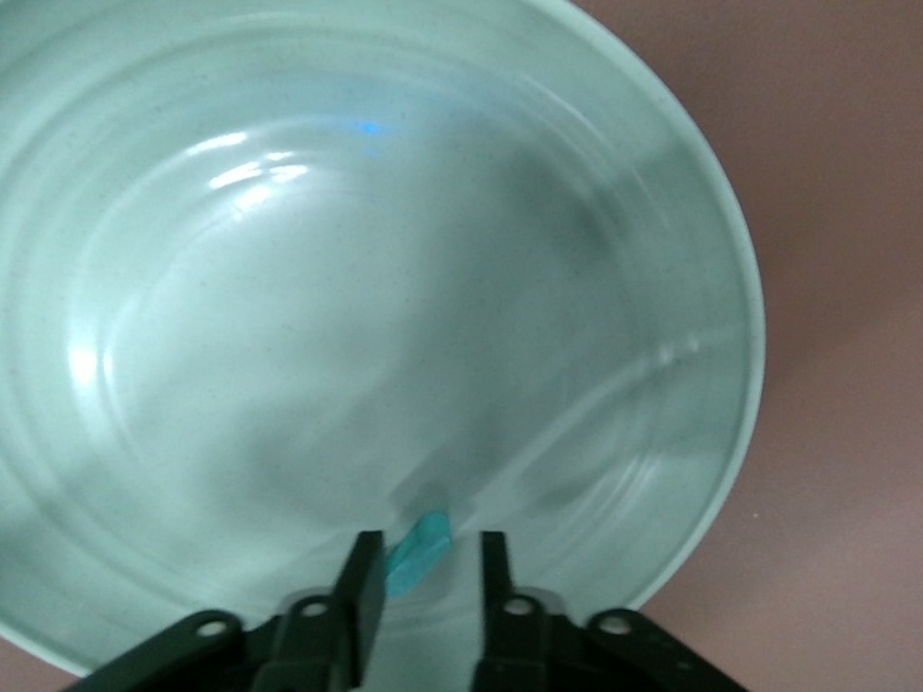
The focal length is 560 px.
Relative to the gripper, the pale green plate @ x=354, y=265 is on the left.
